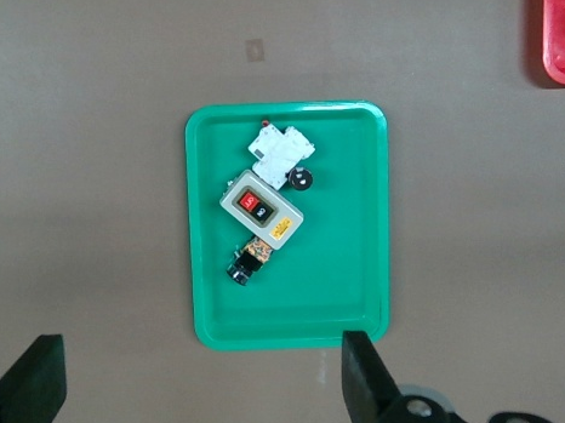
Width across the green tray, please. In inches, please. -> 10.3 inches
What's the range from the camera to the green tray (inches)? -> 25.8 inches
